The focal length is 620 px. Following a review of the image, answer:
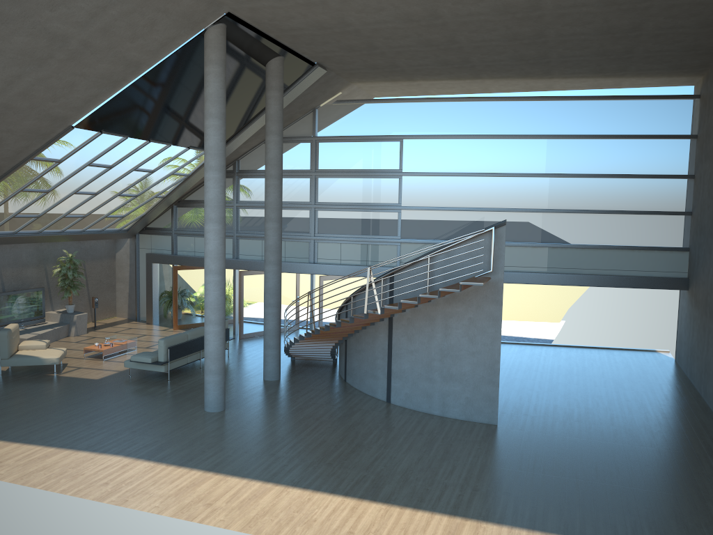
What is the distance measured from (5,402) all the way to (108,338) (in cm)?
447

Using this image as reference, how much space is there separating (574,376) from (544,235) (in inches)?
145

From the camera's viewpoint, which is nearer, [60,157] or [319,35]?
[319,35]

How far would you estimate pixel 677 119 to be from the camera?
15.1 meters

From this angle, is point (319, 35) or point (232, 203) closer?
point (319, 35)

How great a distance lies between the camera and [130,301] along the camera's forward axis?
20589 millimetres

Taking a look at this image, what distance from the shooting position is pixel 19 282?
17.2 m

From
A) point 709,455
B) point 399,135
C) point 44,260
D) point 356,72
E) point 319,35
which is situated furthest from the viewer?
point 44,260

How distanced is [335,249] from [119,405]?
7.38m

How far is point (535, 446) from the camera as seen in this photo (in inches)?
394

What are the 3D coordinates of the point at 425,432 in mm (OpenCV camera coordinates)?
(1170, 2810, 10538)

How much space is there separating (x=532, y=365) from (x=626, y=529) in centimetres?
816

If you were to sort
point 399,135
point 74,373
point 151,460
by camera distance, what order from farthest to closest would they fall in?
point 399,135 → point 74,373 → point 151,460

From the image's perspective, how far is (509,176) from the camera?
1583 centimetres

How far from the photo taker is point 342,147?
16790 millimetres

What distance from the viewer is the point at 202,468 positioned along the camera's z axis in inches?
349

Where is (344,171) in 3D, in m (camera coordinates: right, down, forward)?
(-0.33, -2.61, 16.83)

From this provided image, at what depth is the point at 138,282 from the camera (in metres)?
20.4

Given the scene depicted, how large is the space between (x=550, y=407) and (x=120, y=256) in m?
14.9

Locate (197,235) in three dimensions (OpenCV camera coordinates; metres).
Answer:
(-4.86, -0.97, 18.86)

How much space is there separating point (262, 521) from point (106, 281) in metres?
15.1

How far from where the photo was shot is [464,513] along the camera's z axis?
303 inches

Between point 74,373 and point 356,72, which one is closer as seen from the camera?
point 74,373
